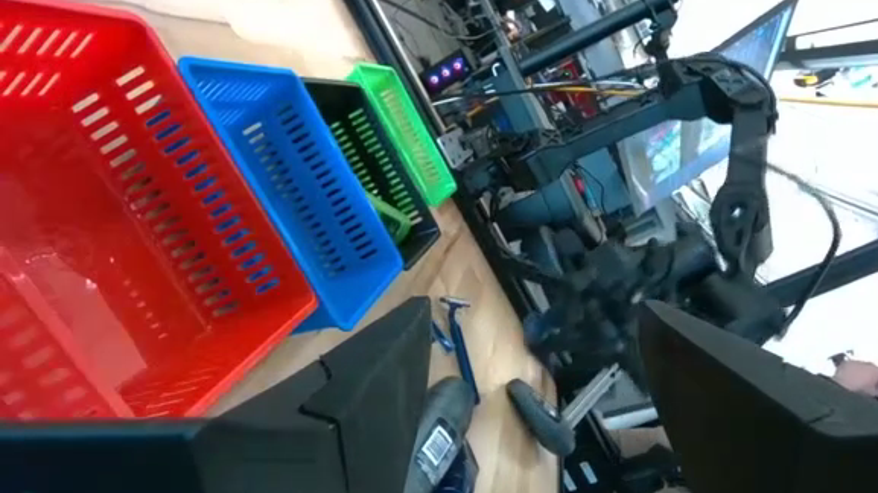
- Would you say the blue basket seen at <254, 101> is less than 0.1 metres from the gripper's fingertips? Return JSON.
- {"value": false}
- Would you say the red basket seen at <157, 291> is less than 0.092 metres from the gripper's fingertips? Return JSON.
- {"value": false}
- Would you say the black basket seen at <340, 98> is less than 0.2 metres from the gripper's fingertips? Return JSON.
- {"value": false}
